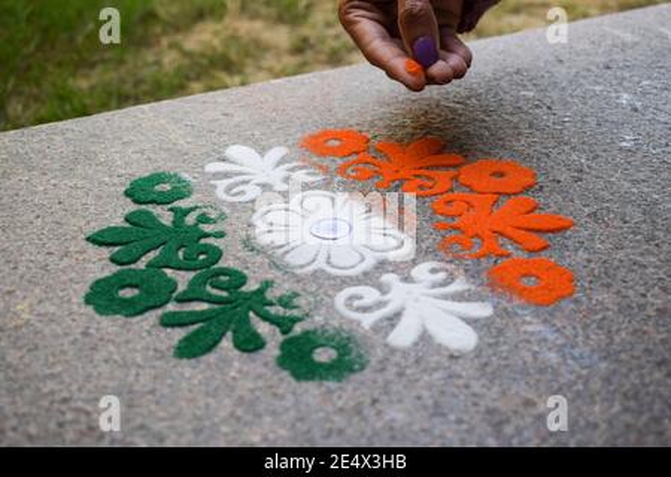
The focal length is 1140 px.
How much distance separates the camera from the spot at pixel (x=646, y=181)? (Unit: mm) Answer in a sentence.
From where the picture was taken, the spot at pixel (x=646, y=181) is about 587 millimeters away.
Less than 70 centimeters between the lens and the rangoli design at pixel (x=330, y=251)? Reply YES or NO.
YES.
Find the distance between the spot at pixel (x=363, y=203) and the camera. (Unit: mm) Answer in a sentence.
Seen from the camera, the spot at pixel (x=363, y=203) lies at a depth of 580 millimeters.
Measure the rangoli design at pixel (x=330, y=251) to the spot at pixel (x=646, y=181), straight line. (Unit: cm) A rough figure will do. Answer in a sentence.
Going straight from the rangoli design at pixel (x=330, y=251) to the spot at pixel (x=646, y=181) covers 17 centimeters.
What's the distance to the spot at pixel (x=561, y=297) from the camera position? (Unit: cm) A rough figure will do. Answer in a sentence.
From the lens, the spot at pixel (x=561, y=297) is about 51 centimeters away.
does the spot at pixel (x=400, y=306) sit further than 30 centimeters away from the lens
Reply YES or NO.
YES.
